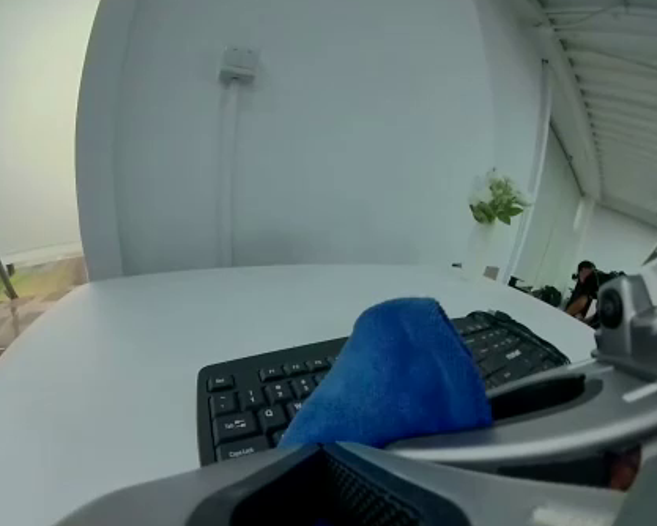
Prompt: Depth to the keyboard near (254, 394), please. In cm, please.
Response: 13.4 cm.

Prompt: Pixel (300, 293) closer than pixel (273, 118)?
Response: yes

Prompt: does the cloth near (396, 372) sit closer to the lens than the small green plant near (497, 202) does
Response: yes

Prompt: Estimate depth: pixel (479, 418). In cm, please.
Response: Somewhere near 6.6 cm.

